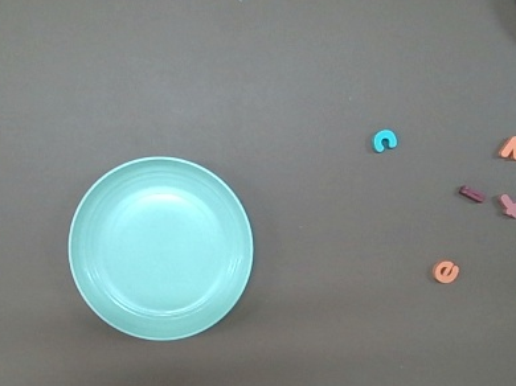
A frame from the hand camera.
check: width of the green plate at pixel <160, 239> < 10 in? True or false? true
